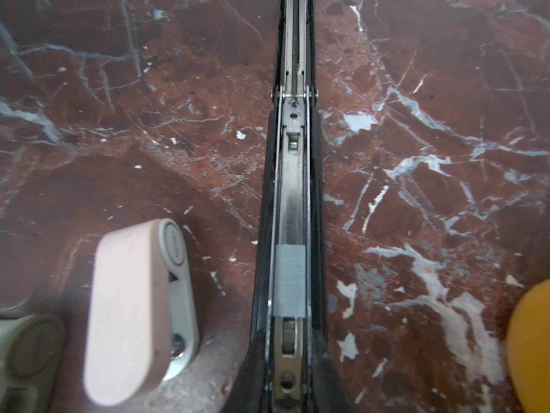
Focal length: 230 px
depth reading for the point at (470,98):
15.5 centimeters.
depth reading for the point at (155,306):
8.9 centimeters.
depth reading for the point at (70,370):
11.4 centimeters.
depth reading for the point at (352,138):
14.8 centimeters.
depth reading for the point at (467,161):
14.0 centimeters.
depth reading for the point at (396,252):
12.5 centimeters.
